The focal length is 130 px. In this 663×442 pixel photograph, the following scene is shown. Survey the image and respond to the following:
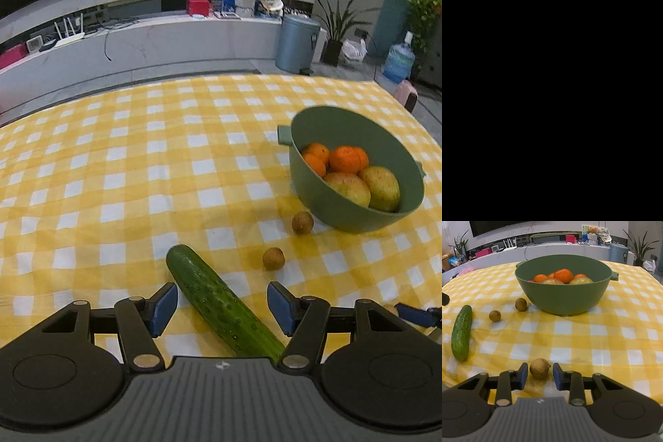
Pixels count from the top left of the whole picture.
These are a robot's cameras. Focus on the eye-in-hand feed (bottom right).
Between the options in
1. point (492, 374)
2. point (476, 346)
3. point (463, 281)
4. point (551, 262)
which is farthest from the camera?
point (463, 281)

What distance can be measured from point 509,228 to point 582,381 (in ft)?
6.987

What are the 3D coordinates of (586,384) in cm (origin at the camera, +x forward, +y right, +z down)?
(9.0, 2.7, 4.0)

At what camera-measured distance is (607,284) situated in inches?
7.81

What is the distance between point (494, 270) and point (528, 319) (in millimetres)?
429

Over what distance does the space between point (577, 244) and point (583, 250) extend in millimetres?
119

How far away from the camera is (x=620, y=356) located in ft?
0.591

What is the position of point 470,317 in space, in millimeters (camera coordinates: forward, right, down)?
(250, -187, -35)

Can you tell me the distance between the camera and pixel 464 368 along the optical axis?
0.175 metres

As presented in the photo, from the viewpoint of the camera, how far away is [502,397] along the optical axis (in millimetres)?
58

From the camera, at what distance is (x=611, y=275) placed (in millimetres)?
195

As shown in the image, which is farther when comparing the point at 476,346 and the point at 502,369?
the point at 476,346

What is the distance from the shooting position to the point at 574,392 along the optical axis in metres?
0.067

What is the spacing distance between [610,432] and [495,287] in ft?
1.420

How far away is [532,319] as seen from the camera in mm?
247

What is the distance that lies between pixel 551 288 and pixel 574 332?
0.272 ft

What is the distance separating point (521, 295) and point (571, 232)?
1.822 meters

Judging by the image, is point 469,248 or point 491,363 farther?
point 469,248

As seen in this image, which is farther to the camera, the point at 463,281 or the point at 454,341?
the point at 463,281

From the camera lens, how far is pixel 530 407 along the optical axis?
0.168 ft

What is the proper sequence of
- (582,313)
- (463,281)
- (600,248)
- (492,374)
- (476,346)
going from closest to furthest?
(492,374) < (476,346) < (582,313) < (463,281) < (600,248)

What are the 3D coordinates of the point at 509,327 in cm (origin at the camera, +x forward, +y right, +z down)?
(23.5, -8.1, -0.8)

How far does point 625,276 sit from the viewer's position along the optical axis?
1.291ft
